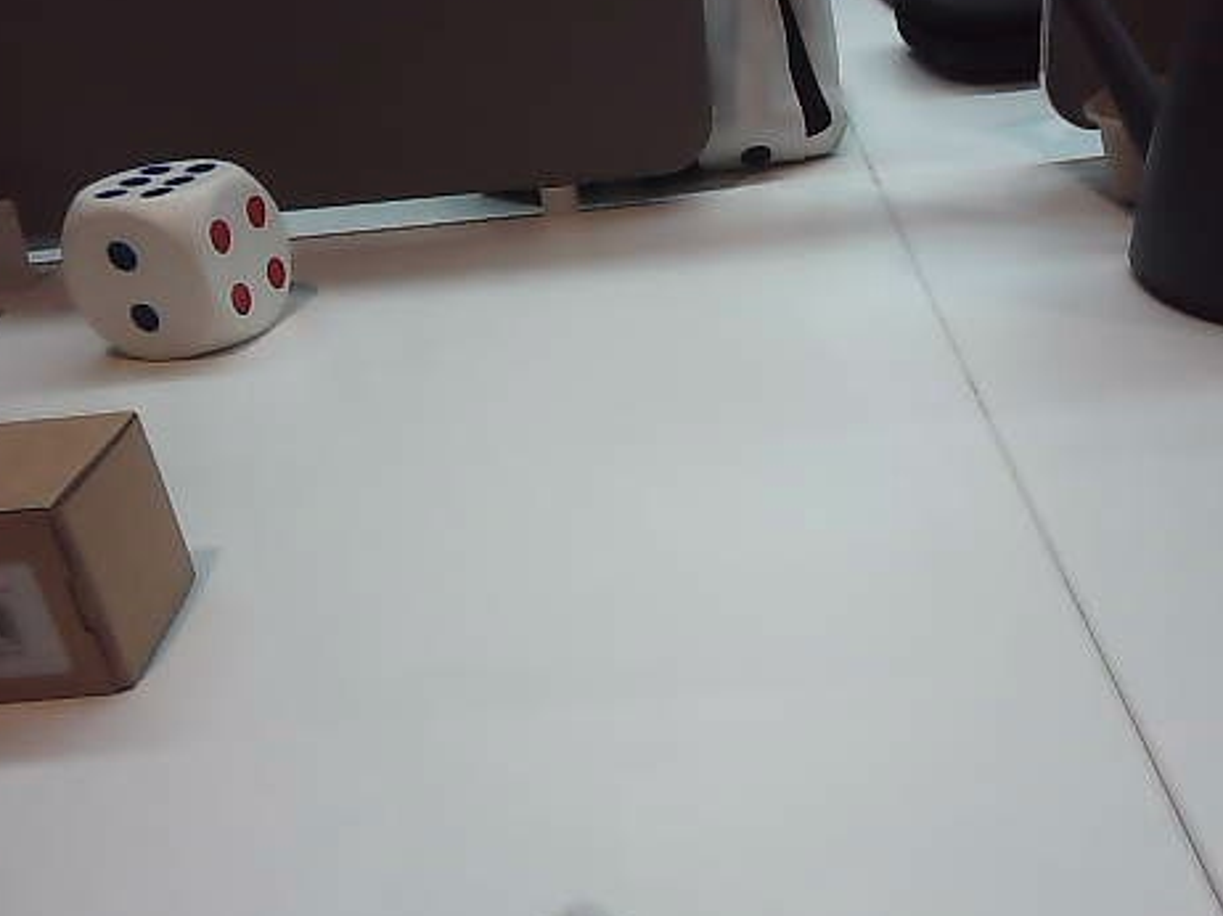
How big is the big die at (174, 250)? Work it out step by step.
Physical size ~ 9.8 cm
Opposite edges: (157, 165), (195, 352)
Size in the image = sqrt((195 - 157)**2 + (352 - 165)**2) = 191 px
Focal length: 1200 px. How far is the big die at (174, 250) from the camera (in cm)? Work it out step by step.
Depth = focal length * physical size / size in the image = 1200 * 9.8 / 191 = 61.6 cm
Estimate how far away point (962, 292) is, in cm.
58.7
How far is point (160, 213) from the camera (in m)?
0.572
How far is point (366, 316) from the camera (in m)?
0.639
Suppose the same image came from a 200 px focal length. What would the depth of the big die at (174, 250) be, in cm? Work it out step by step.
Depth = focal length * physical size / size in the image = 200 * 9.8 / 191 = 10.3 cm
